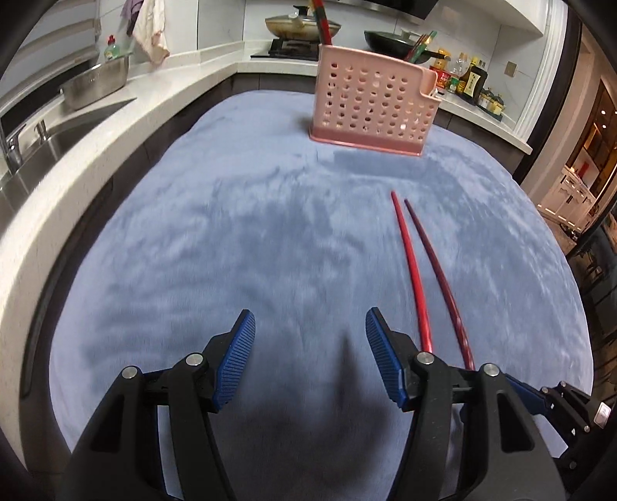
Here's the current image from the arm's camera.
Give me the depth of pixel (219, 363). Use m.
Approximately 0.069 meters
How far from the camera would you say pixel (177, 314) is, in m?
Approximately 0.141 meters
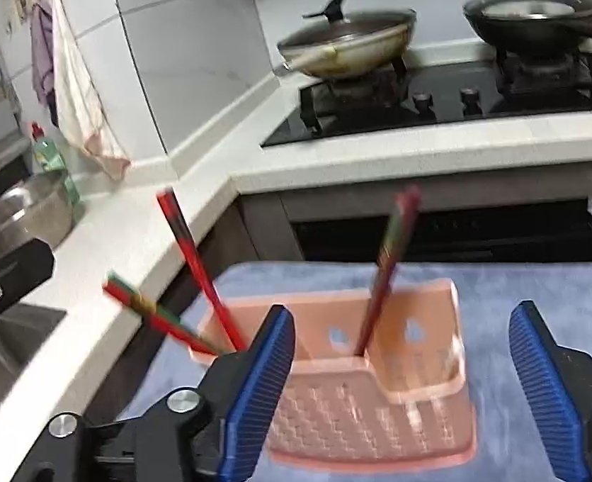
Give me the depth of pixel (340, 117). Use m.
Approximately 0.898 meters
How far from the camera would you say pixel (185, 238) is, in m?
Approximately 0.326 meters
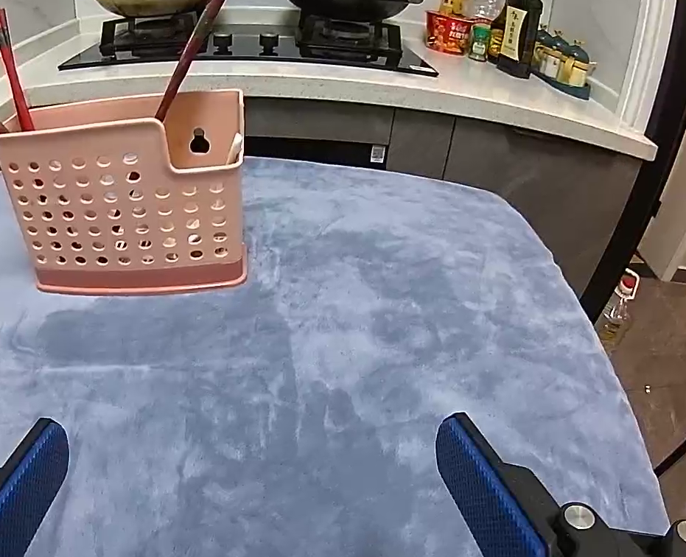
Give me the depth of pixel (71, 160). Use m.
Approximately 0.260 meters
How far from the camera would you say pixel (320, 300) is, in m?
Approximately 0.348 meters
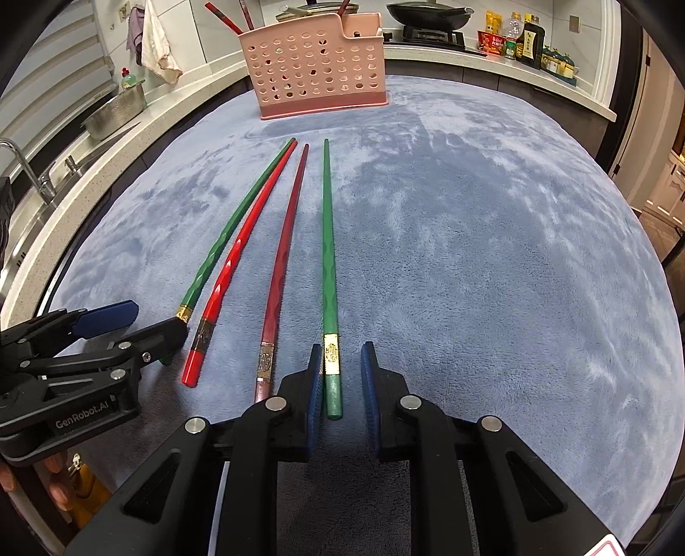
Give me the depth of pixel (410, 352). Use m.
Approximately 0.118 meters
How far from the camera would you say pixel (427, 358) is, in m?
Approximately 0.115 meters
